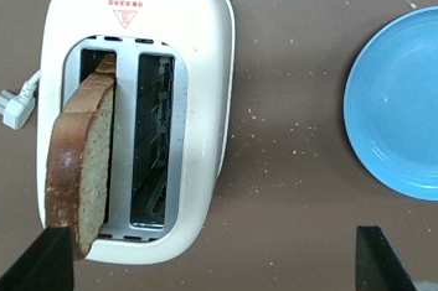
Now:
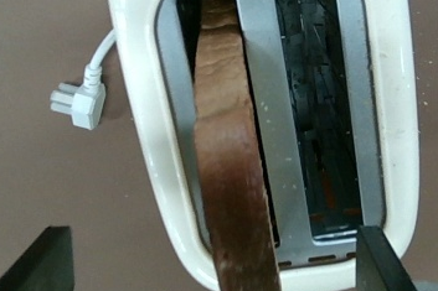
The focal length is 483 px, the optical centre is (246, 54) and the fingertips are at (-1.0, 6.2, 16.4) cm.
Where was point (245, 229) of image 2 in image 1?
[66, 171]
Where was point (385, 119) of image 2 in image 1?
[186, 151]
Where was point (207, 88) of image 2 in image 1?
[75, 100]
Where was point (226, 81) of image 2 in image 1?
[87, 98]
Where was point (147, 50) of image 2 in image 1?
[56, 75]
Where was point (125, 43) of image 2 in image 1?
[44, 67]
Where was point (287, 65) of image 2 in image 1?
[138, 104]
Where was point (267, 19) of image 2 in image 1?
[132, 74]
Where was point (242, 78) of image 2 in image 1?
[97, 100]
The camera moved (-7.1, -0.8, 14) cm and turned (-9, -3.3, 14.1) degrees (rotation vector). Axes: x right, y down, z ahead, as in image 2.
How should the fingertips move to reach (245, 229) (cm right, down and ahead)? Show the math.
In image 1: (66, 171)
Lens distortion: small
Without the rotation = (66, 171) rotated by (9, 3.3, -14.1) degrees = (125, 127)
Parallax in x = 125 - 245 = -120 px
Pixels from centre = 125 - 246 = -121 px
Depth = (focal length × move right - pixels from centre × move ahead) / parallax = (483 × (-7.1) - (-121) × 14) / (-120) = (-3429.3 - (-1694)) / (-120) = -1735.3 / (-120) = 14.5 cm
Right of the camera = (x - centre x) × depth / focal length = (245 - 246) × 14.5 / 483 = 0.0 cm
Down from the camera = (y - centre y) × depth / focal length = (229 - 54) × 14.5 / 483 = 5.3 cm
From the fingertips = (right, down, depth) - fingertips = (0.0, 5.3, 14.5) - (-1.0, 6.2, 16.4) = (1.0, -0.9, -1.9) cm
Would closing now pinch that exact spot? maybe
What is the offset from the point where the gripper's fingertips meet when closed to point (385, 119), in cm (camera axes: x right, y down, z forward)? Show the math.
In image 1: (186, 151)
Lens distortion: small
Without the rotation = (186, 151) rotated by (9, 3.3, -14.1) degrees = (230, 82)
Parallax in x = 230 - 385 = -155 px
Pixels from centre = 230 - 246 = -16 px
Depth = (focal length × move right - pixels from centre × move ahead) / parallax = (483 × (-7.1) - (-16) × 14) / (-155) = (-3429.3 - (-224)) / (-155) = -3205.3 / (-155) = 20.7 cm
Right of the camera = (x - centre x) × depth / focal length = (385 - 246) × 20.7 / 483 = 6.0 cm
Down from the camera = (y - centre y) × depth / focal length = (119 - 54) × 20.7 / 483 = 2.8 cm
From the fingertips = (right, down, depth) - fingertips = (6.0, 2.8, 20.7) - (-1.0, 6.2, 16.4) = (7.0, -3.4, 4.3) cm
Would closing now pinch that exact spot? no
